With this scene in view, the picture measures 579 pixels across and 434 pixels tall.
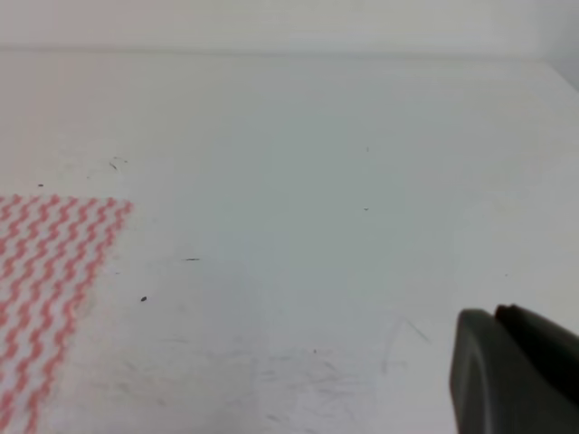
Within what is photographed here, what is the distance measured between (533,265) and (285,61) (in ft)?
1.22

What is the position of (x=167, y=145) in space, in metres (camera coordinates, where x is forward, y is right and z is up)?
(0.468, -0.095, 0.075)

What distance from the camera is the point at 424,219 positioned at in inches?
15.29

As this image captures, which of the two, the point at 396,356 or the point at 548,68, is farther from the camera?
the point at 548,68

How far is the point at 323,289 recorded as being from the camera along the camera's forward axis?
329mm

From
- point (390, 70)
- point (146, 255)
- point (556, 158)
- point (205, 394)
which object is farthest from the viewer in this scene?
point (390, 70)

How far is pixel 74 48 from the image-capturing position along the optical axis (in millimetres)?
639

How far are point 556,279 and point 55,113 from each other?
0.44 meters

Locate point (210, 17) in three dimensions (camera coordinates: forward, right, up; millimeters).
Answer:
(623, -77, 243)

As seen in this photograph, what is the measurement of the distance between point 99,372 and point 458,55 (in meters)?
0.53

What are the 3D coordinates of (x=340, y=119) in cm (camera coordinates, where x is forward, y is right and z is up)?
(50.8, 5.7, 10.5)

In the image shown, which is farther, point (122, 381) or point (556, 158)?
point (556, 158)

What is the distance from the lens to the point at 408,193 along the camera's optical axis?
41.3 cm

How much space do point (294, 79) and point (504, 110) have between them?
0.21m

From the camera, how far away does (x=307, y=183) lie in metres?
0.42

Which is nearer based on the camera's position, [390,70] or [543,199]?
[543,199]

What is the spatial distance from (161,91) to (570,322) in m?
0.42

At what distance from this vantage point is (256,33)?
632mm

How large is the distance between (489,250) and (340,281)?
105 mm

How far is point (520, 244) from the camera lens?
0.37 metres

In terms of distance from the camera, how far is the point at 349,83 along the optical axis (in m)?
0.57

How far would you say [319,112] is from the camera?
51.9 cm

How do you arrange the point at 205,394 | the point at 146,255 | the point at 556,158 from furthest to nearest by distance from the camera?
1. the point at 556,158
2. the point at 146,255
3. the point at 205,394
